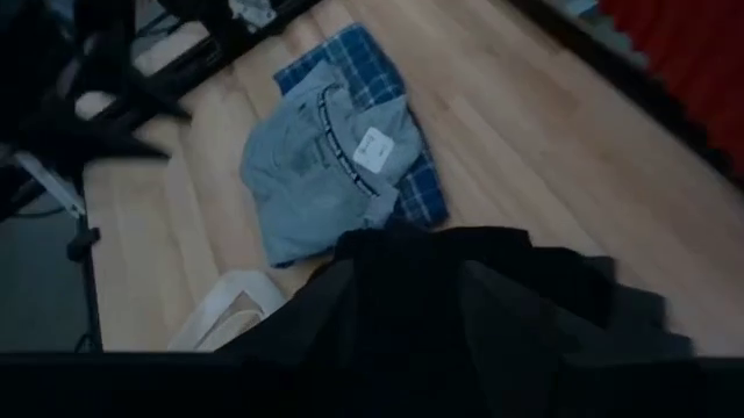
Not the length, the width: how wide is the white label at (x=376, y=146)? (in metres) A rough figure will do. Number only.
=> 0.04
I want to know how far the white label at (x=376, y=146) is from the camera. (in metres) A rough figure will do. Number only.
=> 0.43
the depth at the plaid cloth at (x=352, y=51)? (in metres) A rough figure will do. Number only.
=> 0.48
